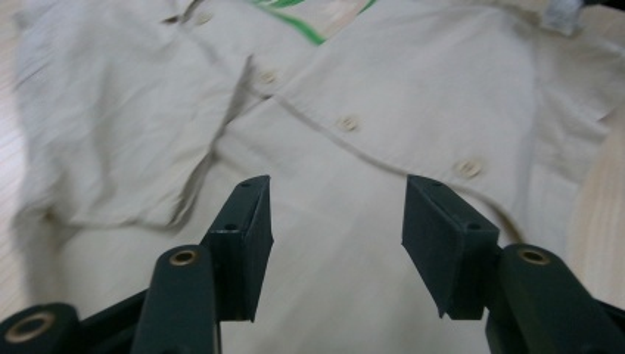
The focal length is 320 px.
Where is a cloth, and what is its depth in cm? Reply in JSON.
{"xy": [445, 93], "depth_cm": 22.2}
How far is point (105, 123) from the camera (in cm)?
21.0
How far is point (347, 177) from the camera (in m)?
0.191
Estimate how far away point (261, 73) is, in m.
0.241
